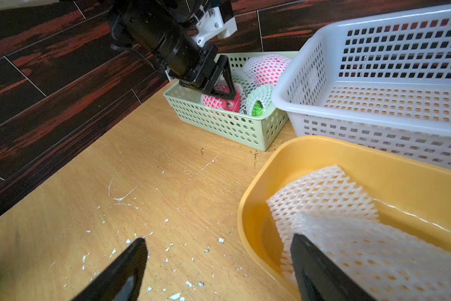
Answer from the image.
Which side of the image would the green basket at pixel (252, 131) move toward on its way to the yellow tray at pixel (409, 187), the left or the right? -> right
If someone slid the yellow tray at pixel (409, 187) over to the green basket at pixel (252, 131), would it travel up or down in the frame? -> up
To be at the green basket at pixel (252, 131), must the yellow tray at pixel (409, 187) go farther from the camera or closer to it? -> farther
